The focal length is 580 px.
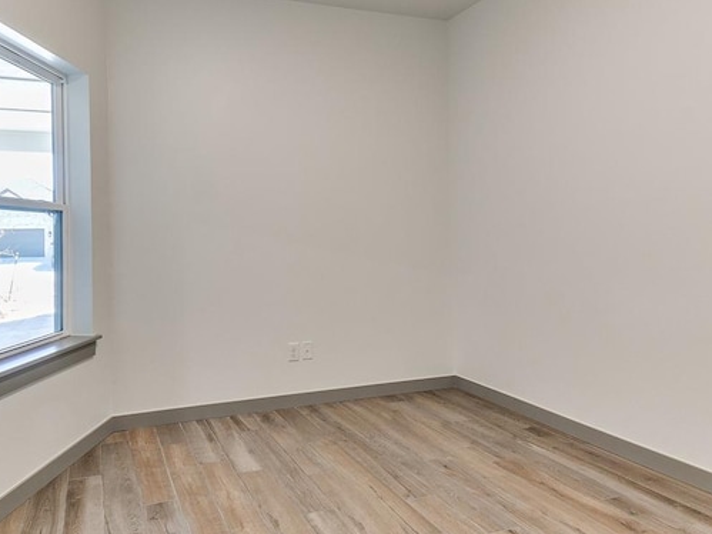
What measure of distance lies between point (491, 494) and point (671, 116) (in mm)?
1851

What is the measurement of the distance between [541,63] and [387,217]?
1.40 m

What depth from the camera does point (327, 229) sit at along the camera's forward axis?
3.90 meters

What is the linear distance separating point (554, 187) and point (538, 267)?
48cm

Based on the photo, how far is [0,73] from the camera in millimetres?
2544

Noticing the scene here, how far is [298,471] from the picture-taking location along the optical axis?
9.19ft

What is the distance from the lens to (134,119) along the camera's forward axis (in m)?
3.41

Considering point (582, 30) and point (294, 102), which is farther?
point (294, 102)

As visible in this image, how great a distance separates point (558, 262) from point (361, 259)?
131 cm

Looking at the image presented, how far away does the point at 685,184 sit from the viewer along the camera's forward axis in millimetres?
2574

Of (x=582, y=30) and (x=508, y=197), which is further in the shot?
(x=508, y=197)

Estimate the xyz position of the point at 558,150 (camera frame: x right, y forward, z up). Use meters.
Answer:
(1.13, 3.26, 0.65)

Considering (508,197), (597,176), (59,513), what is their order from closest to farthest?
1. (59,513)
2. (597,176)
3. (508,197)

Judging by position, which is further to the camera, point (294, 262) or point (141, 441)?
point (294, 262)

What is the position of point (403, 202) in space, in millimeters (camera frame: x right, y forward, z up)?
(332, 4114, 462)

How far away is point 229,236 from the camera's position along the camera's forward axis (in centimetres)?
365

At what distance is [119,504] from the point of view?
8.09 feet

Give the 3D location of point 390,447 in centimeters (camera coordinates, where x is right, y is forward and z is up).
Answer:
(18, 313, -95)

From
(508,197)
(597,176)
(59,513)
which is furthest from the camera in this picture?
(508,197)

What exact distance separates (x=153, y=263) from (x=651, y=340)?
2716mm

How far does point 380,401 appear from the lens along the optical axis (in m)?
3.97

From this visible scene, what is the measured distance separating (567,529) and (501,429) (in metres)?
1.15

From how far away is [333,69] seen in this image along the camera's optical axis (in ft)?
12.7
